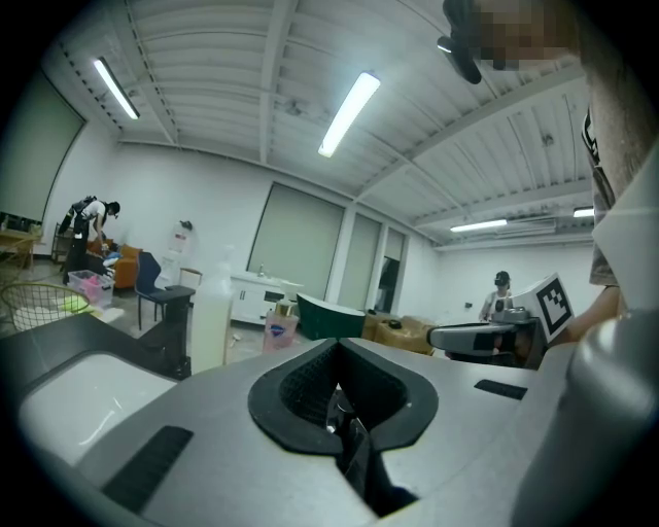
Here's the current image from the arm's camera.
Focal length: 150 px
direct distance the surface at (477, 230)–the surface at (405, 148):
304 cm
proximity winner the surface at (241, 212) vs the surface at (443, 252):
the surface at (241, 212)
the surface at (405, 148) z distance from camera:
177 cm
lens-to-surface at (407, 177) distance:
234 cm
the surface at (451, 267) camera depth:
397 cm
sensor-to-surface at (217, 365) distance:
23 cm
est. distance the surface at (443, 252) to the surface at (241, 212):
545 cm
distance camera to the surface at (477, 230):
308 cm
